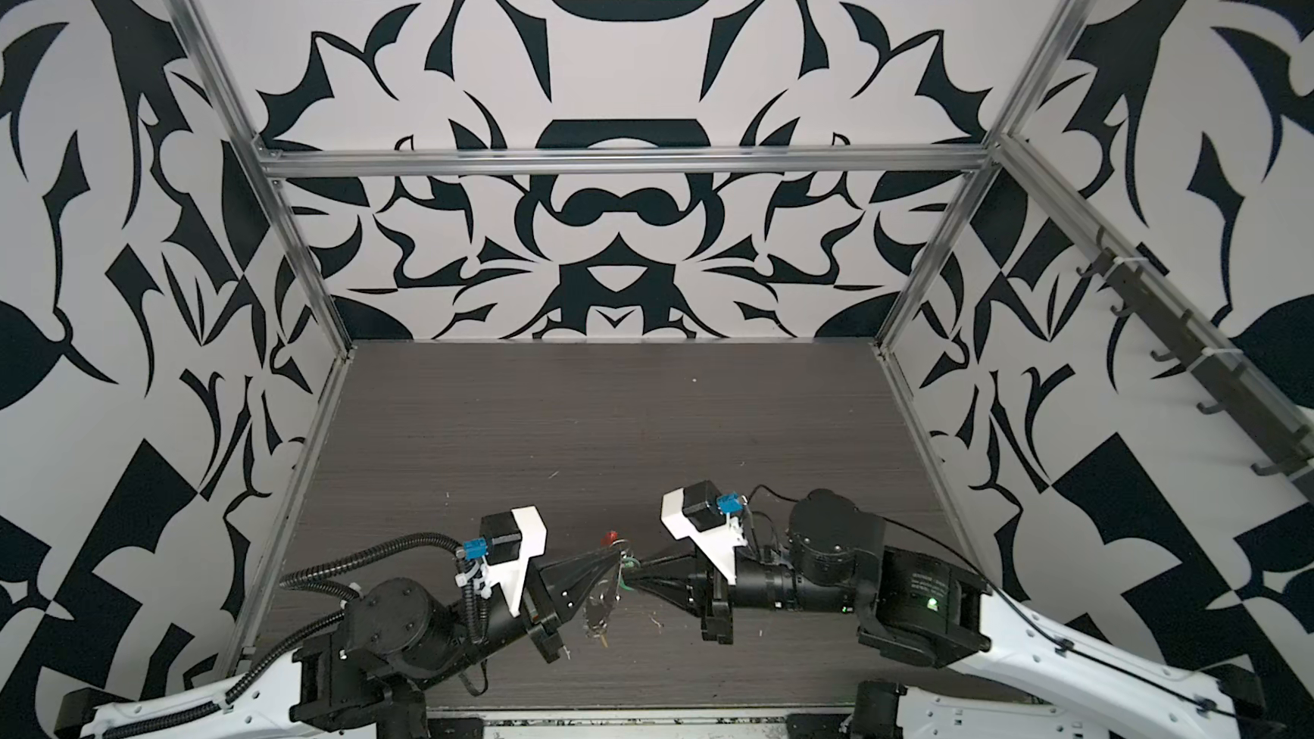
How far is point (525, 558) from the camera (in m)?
0.459
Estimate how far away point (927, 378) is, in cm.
114.1
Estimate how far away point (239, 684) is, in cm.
47.6
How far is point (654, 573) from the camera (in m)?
0.531
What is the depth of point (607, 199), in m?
1.022
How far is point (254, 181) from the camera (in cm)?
96.1
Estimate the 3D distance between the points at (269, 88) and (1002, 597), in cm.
112.1
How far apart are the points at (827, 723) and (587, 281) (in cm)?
85.0
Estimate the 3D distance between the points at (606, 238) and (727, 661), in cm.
75.1
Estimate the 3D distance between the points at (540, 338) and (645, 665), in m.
0.711
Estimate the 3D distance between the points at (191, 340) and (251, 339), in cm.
14.7
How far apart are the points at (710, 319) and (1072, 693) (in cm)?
91.0
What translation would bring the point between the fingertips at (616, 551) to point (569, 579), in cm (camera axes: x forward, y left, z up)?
-3.1, 4.3, -1.7
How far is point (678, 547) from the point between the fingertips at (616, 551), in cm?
5.8
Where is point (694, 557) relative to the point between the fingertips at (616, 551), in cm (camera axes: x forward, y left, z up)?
-1.1, -7.0, -0.3
